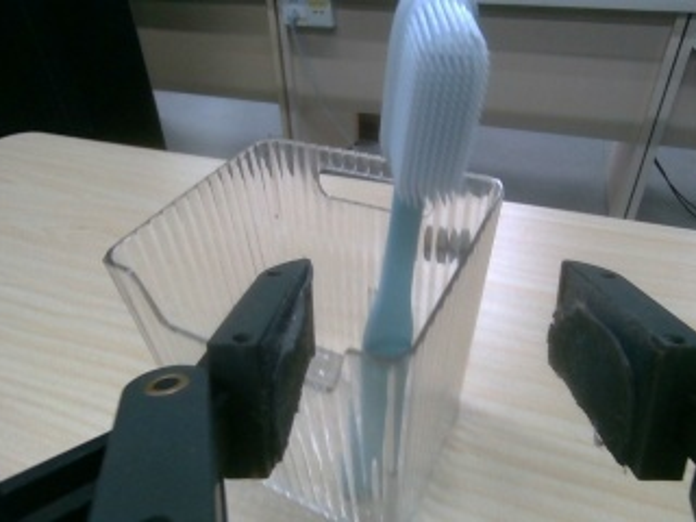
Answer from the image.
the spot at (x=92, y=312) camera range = 0.305m.
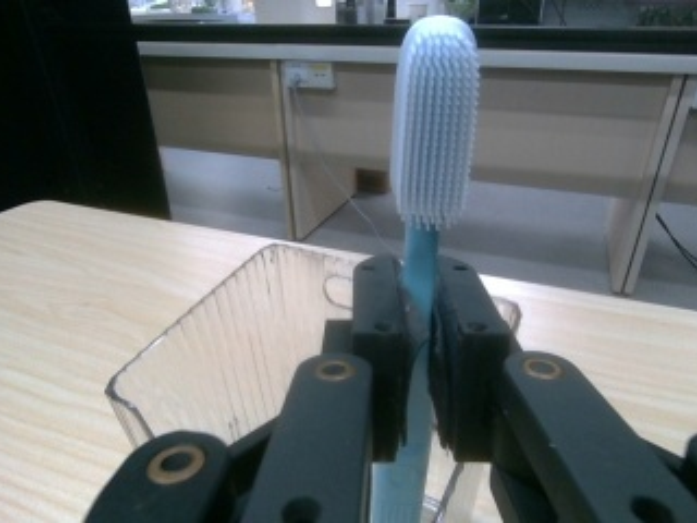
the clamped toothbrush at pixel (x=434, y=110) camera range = 0.073m.
